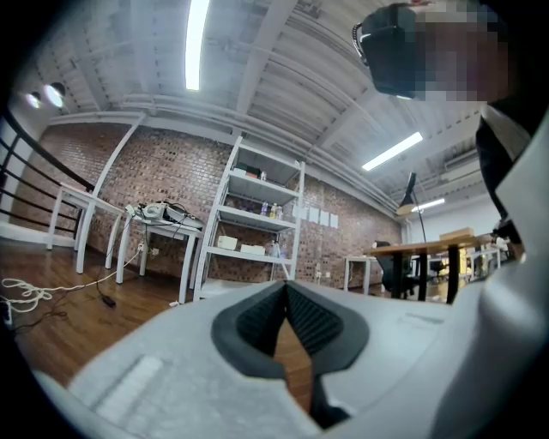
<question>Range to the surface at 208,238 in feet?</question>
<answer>Approximately 3.6 ft</answer>
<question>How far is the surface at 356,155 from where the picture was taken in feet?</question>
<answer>Approximately 8.0 ft</answer>
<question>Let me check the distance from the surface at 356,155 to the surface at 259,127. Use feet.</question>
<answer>Approximately 6.9 ft</answer>
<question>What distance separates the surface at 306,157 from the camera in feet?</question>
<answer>Approximately 7.4 ft</answer>
